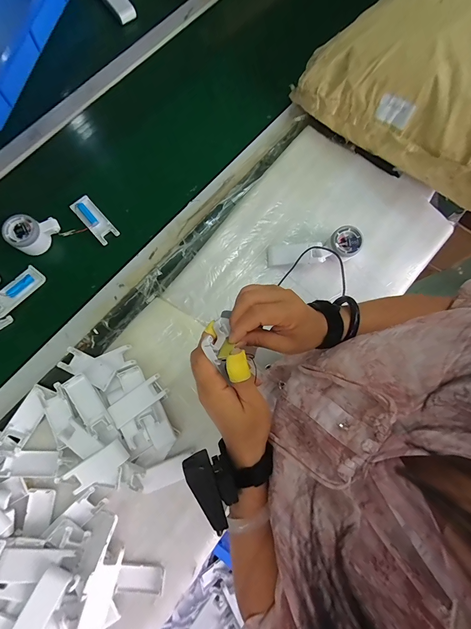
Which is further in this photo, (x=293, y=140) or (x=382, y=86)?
(x=293, y=140)

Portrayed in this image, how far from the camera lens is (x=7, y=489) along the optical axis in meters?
0.468

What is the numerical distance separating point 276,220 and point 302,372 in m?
0.349

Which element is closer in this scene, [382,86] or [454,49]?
[454,49]

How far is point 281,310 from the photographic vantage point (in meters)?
0.287

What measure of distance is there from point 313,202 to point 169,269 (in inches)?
12.94

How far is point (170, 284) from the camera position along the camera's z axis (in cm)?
55.9

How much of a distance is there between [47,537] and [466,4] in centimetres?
100.4

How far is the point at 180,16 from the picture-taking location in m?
0.646

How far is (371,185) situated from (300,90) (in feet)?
0.769

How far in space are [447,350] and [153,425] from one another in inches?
16.58

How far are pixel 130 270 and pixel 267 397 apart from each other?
1.126 feet

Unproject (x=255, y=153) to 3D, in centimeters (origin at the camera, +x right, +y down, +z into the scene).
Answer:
(4.2, -33.5, 61.3)

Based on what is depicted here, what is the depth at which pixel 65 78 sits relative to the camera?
642 mm

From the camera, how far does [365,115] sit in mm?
537

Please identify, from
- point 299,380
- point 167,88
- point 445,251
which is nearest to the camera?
point 299,380

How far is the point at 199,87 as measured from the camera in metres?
0.624

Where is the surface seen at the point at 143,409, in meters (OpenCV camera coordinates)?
(-0.153, 0.158, 0.489)

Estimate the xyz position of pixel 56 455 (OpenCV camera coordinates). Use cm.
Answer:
(-29.4, 23.1, 48.0)

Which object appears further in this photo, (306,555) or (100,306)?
(100,306)

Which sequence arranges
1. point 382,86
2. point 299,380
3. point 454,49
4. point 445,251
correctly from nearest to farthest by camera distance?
point 299,380, point 454,49, point 382,86, point 445,251

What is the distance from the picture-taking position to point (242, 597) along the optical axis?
312 mm

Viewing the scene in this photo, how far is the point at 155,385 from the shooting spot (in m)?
0.506
